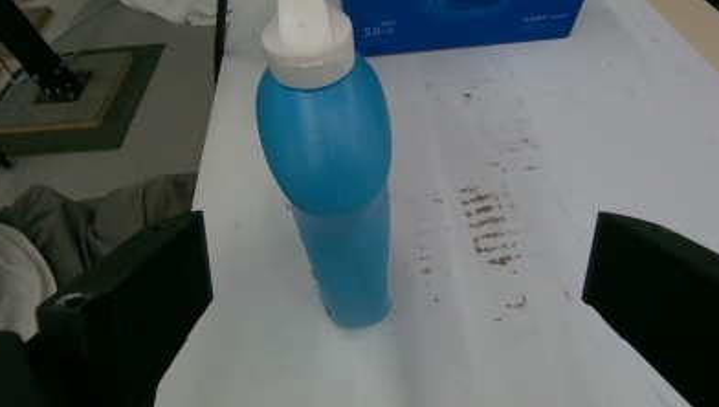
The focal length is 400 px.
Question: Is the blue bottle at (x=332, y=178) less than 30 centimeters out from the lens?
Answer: Yes

